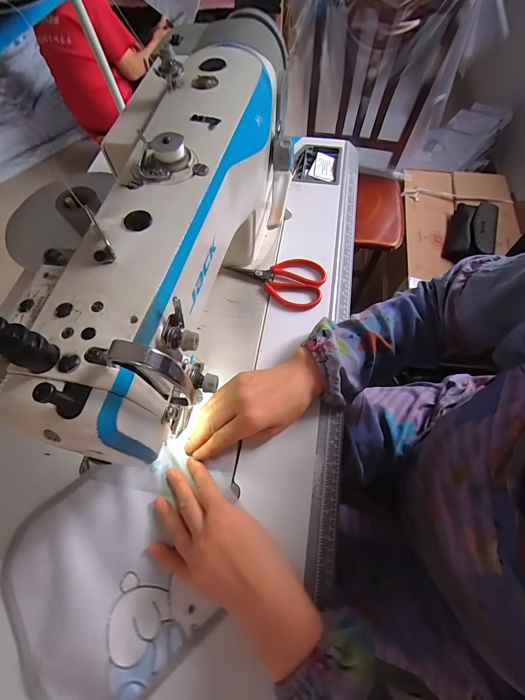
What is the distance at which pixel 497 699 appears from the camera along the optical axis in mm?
363

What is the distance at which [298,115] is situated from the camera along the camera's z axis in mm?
1144

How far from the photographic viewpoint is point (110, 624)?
29.8cm

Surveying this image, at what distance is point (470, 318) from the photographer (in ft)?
1.147

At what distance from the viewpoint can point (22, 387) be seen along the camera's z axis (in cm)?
16.8

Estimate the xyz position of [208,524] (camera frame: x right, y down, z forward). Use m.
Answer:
(-0.053, 0.166, 0.295)

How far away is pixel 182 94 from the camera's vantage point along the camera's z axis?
0.286 m

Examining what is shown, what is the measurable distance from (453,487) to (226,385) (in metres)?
0.260

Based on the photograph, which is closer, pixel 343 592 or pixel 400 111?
pixel 343 592

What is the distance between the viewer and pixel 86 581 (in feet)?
1.025

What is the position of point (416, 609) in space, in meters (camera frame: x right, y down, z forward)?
(0.198, 0.334, 0.410)

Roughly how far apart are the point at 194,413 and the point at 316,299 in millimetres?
240

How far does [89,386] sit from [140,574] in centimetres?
26.1

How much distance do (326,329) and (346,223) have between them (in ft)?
0.878

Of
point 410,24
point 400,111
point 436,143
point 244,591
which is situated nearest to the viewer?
point 244,591

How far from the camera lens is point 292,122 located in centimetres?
114.5

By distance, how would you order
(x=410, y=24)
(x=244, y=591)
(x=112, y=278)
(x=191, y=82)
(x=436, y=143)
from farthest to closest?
(x=436, y=143), (x=410, y=24), (x=191, y=82), (x=244, y=591), (x=112, y=278)

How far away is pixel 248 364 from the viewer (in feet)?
1.376

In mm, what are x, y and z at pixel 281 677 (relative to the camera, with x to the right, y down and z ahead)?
(14, 256, 247)

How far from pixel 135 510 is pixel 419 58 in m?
1.269

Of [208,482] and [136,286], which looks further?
[208,482]

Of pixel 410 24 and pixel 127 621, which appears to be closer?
pixel 127 621

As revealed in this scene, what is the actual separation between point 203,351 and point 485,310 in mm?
338
